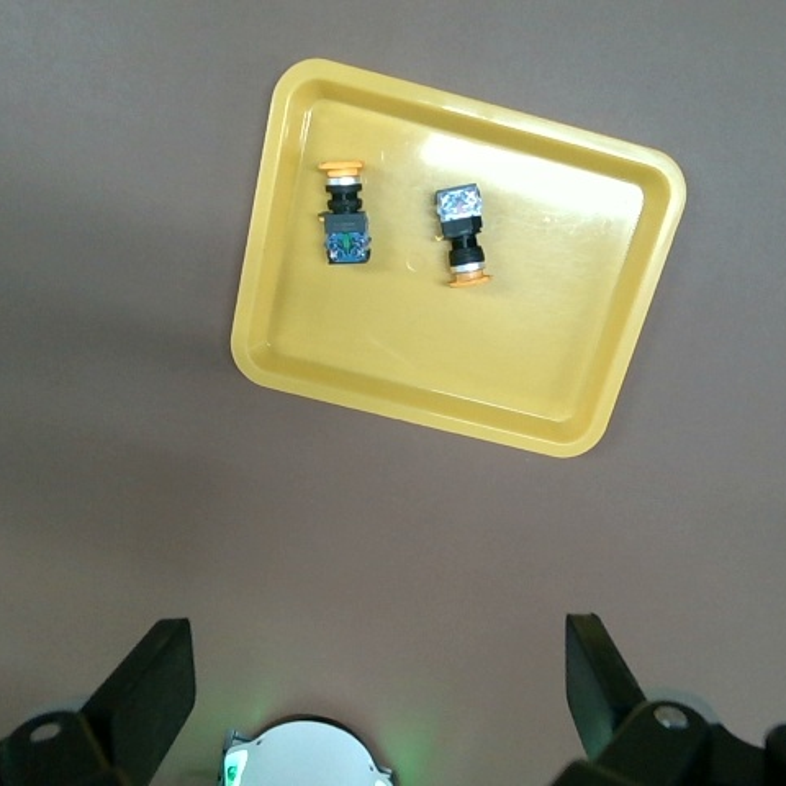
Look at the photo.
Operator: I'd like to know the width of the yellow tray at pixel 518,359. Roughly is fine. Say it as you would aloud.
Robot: Thirty-three centimetres
